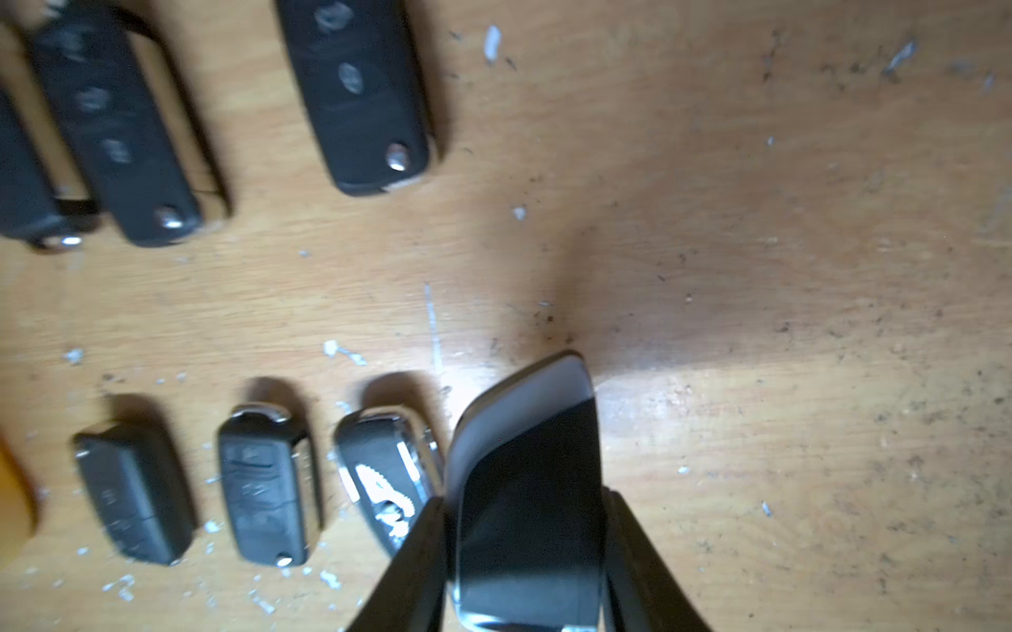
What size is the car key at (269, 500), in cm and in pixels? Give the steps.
Real span: about 6.6 cm
Edge pixels: (259, 402), (277, 565)
Apparent span = sqrt((277 - 259)^2 + (565 - 402)^2) = 164 px
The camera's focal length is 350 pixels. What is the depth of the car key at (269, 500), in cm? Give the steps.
Distance from the camera = focal length * real span / apparent span = 350 * 6.6 / 164 = 14.1 cm
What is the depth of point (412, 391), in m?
0.14
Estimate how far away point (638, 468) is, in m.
0.13
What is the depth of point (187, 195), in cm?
11.0
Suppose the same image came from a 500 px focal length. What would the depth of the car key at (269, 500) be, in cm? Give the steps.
Distance from the camera = focal length * real span / apparent span = 500 * 6.6 / 164 = 20.1 cm
